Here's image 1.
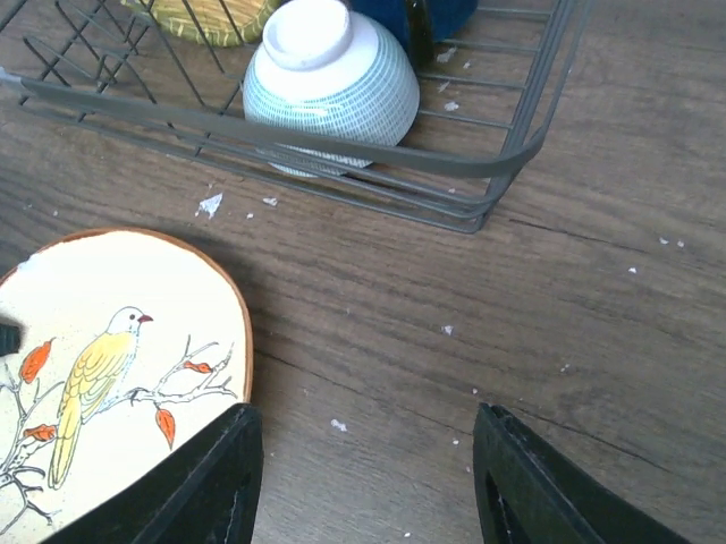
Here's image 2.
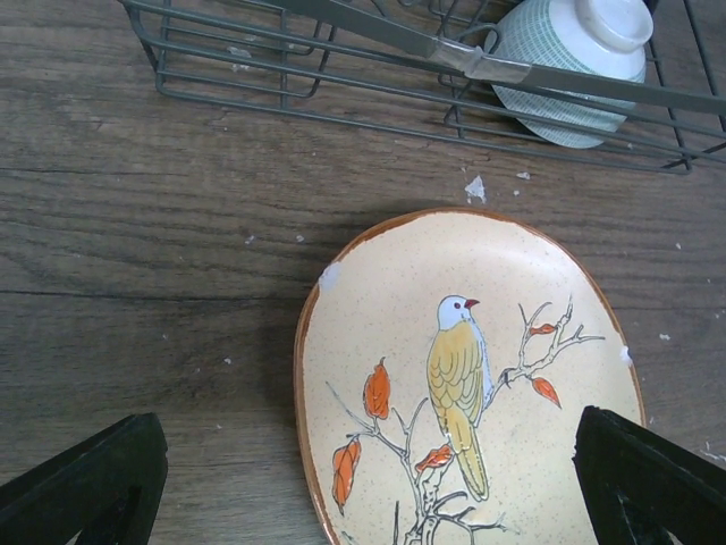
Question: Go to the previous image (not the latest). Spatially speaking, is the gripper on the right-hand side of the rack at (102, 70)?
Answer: yes

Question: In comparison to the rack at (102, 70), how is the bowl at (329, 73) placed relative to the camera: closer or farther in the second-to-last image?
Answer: closer

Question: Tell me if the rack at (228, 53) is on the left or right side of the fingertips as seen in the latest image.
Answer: left

